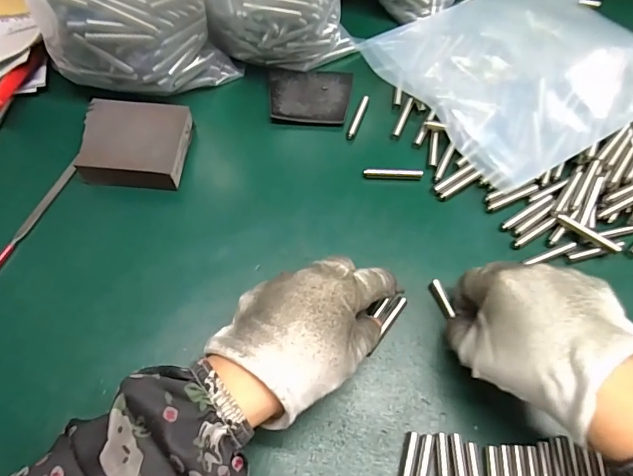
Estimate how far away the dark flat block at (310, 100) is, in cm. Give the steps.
Edge pixels: (269, 95), (349, 99)
Physical span ≈ 7.4 cm
Span in pixels = √((349 − 269)² + (99 − 95)²) = 80 px
Focal length ≈ 440 px
Distance from the camera = focal length × physical span ÷ span in pixels = 440 × 7.4 ÷ 80 = 40.7 cm
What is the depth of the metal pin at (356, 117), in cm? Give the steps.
Edge pixels: (367, 95), (348, 140)
Physical span ≈ 4.4 cm
Span in pixels = √((367 − 348)² + (140 − 95)²) = 49 px
Distance from the camera = focal length × physical span ÷ span in pixels = 440 × 4.4 ÷ 49 = 39.5 cm
